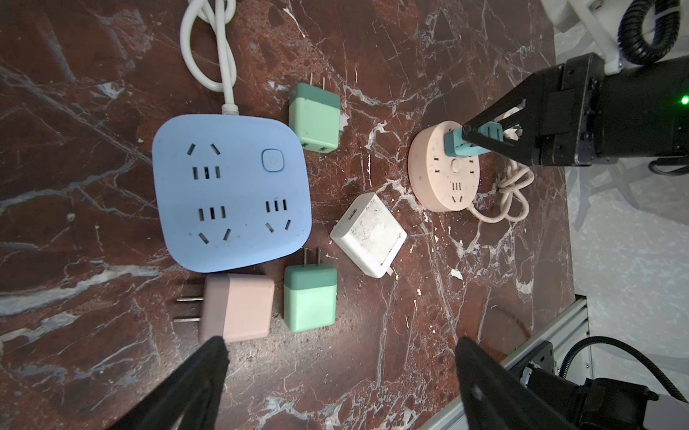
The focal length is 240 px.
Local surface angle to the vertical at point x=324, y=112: 87 degrees
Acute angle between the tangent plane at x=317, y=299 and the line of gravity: 87 degrees
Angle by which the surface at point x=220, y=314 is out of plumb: 89 degrees
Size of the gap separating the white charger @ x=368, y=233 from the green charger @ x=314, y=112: 4.7 centimetres
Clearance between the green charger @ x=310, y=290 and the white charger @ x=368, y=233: 1.7 centimetres
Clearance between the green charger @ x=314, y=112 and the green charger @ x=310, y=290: 8.0 centimetres
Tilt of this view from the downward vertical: 30 degrees
